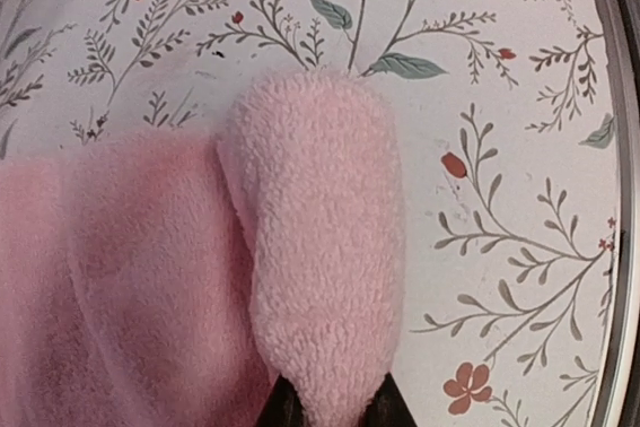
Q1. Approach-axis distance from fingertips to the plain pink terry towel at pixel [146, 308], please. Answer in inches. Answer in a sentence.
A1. The plain pink terry towel at pixel [146, 308] lies ahead of the gripper tips, along the gripper axis, by 0.6 inches.

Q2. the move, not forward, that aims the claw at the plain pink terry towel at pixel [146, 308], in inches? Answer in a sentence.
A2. The lateral and vertical move bringing the gripper in line with the plain pink terry towel at pixel [146, 308] is 2.3 inches left and 0.4 inches up.

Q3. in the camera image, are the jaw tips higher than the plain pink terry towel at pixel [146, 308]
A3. No.

